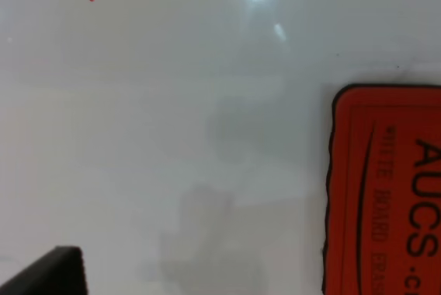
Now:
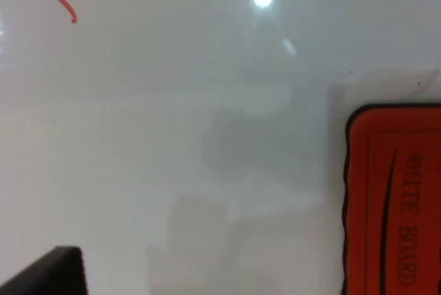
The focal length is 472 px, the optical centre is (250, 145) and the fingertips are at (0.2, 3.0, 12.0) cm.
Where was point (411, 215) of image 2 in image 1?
[386, 181]
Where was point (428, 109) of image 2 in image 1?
[404, 89]
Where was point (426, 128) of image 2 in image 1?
[401, 105]
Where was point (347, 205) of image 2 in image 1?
[331, 173]
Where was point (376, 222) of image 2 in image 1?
[355, 188]
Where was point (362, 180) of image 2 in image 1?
[345, 152]
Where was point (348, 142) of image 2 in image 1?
[334, 116]
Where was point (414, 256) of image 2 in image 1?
[386, 216]
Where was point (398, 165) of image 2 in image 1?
[376, 136]
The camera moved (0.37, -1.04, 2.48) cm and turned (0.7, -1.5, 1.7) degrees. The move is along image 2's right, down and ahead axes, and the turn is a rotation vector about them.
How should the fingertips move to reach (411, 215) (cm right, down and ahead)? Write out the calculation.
In image 1: (386, 181)
Lens distortion: small
Corrected for the turn = (386, 181) rotated by (-0.7, 1.5, -1.7) degrees = (401, 183)
Disparity in y = 183 − 215 = -32 px
Pixels from centre = 183 − 145 = 38 px
Depth = (focal length × move down − pixels from centre × move ahead) / disparity = (472 × (-1.04) − 38 × 2.48) / (-32) = (-490.88 − 94.24) / (-32) = -585.12 / (-32) = 18.3 cm
Right of the camera = (x − centre x) × depth / focal length = (411 − 250) × 18.3 / 472 = 6.2 cm
Down from the camera = (y − centre y) × depth / focal length = (215 − 145) × 18.3 / 472 = 2.7 cm
Offset = (right, down, depth) − fingertips = (6.2, 2.7, 18.3) − (0.2, 3.0, 12.0) = (6.0, -0.3, 6.3) cm
Between the fingers? no
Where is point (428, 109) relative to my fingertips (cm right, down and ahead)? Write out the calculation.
In image 1: (404, 89)
Lens distortion: small
Corrected for the turn = (404, 89) rotated by (-0.7, 1.5, -1.7) degrees = (416, 90)
Disparity in y = 90 − 109 = -19 px
Pixels from centre = 90 − 145 = -55 px
Depth = (focal length × move down − pixels from centre × move ahead) / disparity = (472 × (-1.04) − (-55) × 2.48) / (-19) = (-490.88 − (-136.4)) / (-19) = -354.48 / (-19) = 18.7 cm
Right of the camera = (x − centre x) × depth / focal length = (428 − 250) × 18.7 / 472 = 7.1 cm
Down from the camera = (y − centre y) × depth / focal length = (109 − 145) × 18.7 / 472 = -1.4 cm
Offset = (right, down, depth) − fingertips = (7.1, -1.4, 18.7) − (0.2, 3.0, 12.0) = (6.9, -4.4, 6.7) cm
Between the fingers? no
